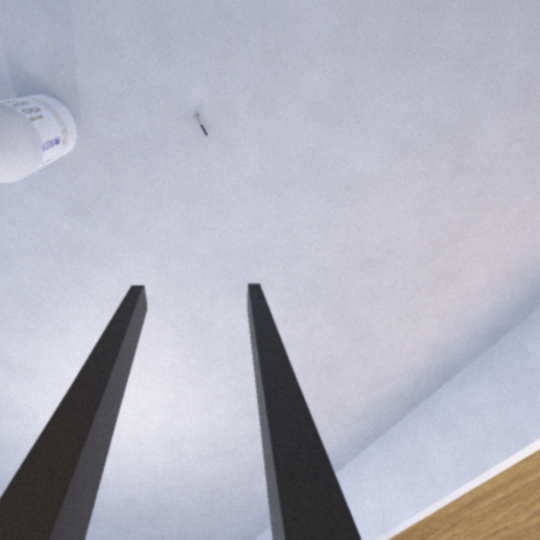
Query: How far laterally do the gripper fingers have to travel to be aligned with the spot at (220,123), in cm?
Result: Right 1.1 cm.
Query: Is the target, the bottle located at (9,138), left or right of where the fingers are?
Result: Left.
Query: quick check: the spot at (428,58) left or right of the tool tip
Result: Right.
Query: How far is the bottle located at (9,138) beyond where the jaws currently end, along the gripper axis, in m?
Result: Approximately 0.173 m.
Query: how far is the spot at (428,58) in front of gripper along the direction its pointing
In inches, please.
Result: Approximately 11.5 in.
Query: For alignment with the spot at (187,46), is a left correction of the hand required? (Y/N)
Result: Y.
